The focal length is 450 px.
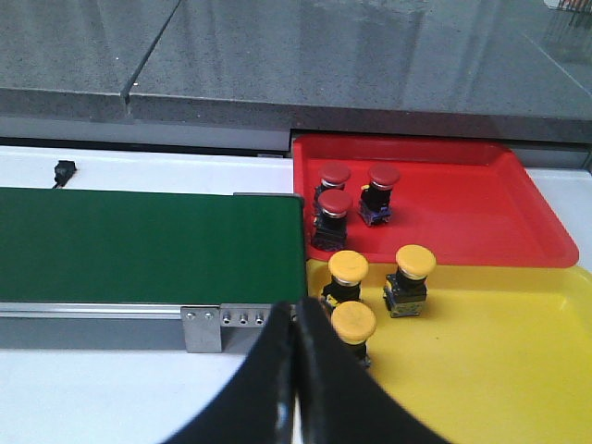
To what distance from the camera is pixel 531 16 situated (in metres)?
0.979

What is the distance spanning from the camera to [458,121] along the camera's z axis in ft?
2.081

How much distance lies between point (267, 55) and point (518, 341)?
0.534 m

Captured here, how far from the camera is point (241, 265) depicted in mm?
428

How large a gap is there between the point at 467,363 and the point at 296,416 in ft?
0.660

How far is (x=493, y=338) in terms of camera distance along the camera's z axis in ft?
1.521

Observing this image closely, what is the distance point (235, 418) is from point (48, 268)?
404 mm

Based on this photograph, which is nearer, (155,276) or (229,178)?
(155,276)

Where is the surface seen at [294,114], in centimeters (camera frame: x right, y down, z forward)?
(0.2, -13.3, 62.6)

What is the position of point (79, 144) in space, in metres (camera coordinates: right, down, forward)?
(-0.313, -0.097, 0.670)

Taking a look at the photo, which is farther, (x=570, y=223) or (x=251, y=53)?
(x=251, y=53)

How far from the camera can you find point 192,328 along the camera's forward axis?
0.409m

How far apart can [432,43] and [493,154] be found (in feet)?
0.859

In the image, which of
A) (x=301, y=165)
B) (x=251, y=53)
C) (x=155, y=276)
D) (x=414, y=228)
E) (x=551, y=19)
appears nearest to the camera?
(x=155, y=276)

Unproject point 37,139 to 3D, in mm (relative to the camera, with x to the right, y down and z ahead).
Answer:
(-370, -104, 665)

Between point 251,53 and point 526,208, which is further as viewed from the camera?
point 251,53

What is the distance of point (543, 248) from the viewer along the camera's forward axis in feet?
1.823

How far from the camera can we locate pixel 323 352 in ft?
0.282

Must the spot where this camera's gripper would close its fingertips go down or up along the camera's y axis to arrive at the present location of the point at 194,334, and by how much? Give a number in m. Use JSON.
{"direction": "down", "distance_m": 0.080}

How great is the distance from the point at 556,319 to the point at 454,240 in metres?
0.136

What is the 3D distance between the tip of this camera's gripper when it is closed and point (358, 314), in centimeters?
28.0

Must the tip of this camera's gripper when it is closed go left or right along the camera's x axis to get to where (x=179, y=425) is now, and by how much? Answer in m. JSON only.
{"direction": "left", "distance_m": 0.098}

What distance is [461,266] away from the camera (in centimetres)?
49.4

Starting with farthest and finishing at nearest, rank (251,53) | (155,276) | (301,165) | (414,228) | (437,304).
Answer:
(251,53) → (301,165) → (414,228) → (437,304) → (155,276)

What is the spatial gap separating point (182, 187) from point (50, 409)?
309 millimetres

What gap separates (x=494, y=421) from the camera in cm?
39.8

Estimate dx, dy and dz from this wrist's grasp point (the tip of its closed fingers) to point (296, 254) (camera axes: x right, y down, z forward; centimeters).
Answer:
(0.0, 1.1, 32.7)
